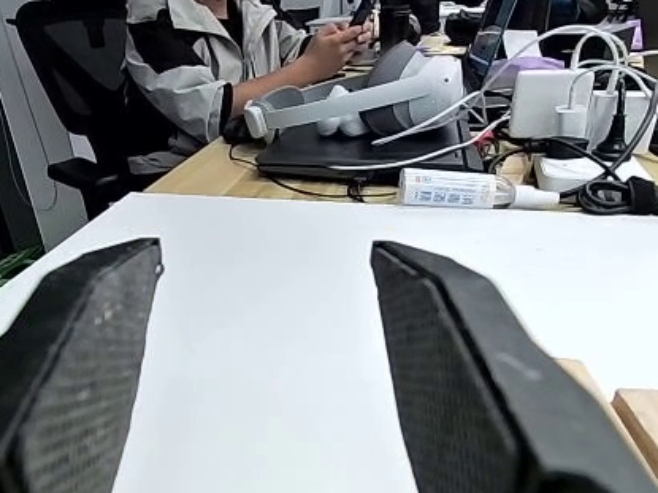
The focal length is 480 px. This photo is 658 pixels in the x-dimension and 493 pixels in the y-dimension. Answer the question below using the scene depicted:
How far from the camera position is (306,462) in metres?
0.220

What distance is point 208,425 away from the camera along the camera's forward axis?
0.774 ft

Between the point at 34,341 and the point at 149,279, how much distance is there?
0.033 metres

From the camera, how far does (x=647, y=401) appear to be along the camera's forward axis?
0.224 metres

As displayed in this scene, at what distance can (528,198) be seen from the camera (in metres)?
0.473

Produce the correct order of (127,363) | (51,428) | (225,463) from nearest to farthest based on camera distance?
(51,428) < (127,363) < (225,463)

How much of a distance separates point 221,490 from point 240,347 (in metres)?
0.095

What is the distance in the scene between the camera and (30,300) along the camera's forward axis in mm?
64

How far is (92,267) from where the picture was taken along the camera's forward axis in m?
0.073

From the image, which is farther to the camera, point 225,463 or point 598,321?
point 598,321

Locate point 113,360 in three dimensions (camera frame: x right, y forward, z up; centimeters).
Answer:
(-3.4, 7.1, -1.8)

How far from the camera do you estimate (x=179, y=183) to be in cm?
58.3

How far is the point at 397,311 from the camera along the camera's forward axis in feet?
0.287

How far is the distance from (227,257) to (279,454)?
19.8cm

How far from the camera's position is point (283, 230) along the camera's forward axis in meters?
0.437

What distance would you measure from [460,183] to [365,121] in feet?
0.644

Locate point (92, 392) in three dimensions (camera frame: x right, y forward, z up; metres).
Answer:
(-0.033, 0.064, -0.020)

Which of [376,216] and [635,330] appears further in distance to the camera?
[376,216]

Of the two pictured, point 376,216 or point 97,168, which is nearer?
point 376,216

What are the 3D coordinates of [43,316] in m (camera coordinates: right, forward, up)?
(-0.039, 0.061, -0.010)

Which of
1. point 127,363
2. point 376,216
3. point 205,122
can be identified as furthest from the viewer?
point 205,122

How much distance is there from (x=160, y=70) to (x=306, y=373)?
0.840 metres

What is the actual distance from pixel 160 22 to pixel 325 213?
681mm
